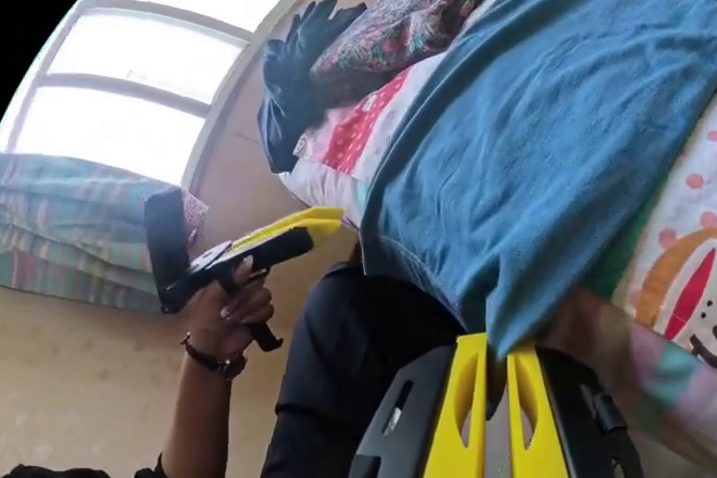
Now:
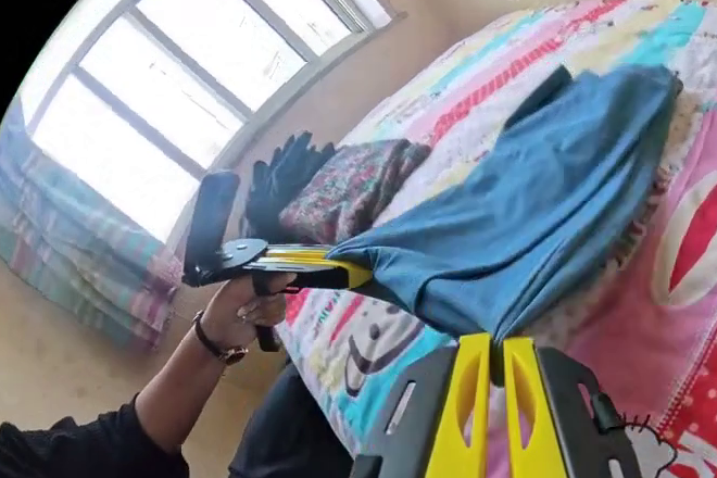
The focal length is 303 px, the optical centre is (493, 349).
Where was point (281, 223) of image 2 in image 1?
[316, 72]
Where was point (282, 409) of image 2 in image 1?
[351, 295]
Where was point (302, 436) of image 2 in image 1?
[390, 332]
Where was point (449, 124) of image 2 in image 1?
out of view
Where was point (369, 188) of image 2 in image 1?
out of view
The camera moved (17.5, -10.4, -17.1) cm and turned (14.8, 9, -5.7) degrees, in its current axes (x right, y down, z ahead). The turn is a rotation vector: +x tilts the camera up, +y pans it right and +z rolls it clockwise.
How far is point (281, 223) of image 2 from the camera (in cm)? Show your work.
Same point in image 1: (316, 72)
Lens distortion: too large to triangulate
Estimated depth ~ 56.3 cm
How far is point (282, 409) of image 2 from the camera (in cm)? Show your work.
Same point in image 1: (351, 295)
Lens distortion: too large to triangulate
Estimated depth ~ 45.8 cm
